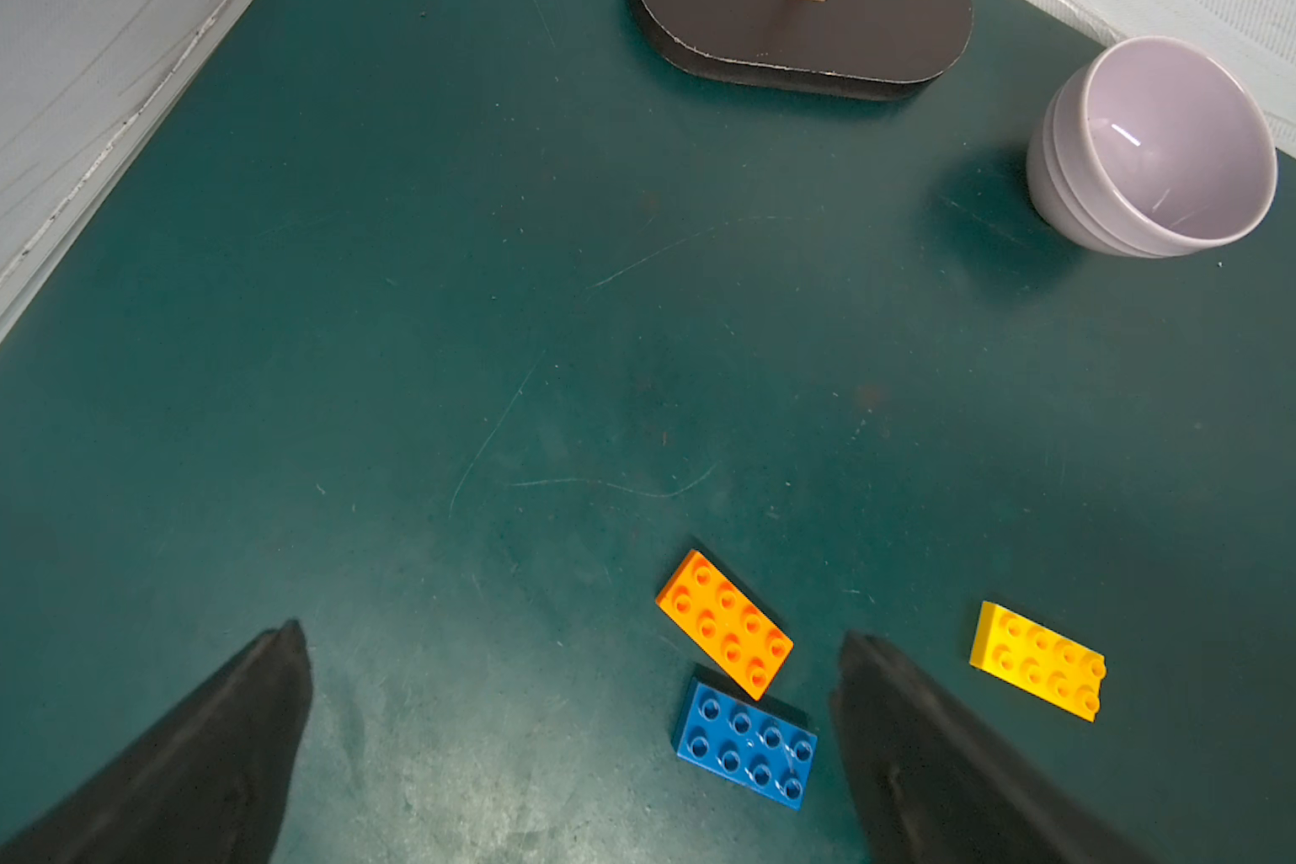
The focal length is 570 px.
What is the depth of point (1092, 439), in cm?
33.1
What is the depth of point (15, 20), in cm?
26.0
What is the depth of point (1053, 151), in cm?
32.3
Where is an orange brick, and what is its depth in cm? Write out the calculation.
Pixel: (719, 619)
Endpoints: (674, 574), (776, 673)
Size in pixels = sqrt((776 - 674)^2 + (673 - 574)^2) = 142 px
Real size: about 6.8 cm
Depth = focal length * real size / size in pixels = 570 * 6.8 / 142 = 27.3 cm
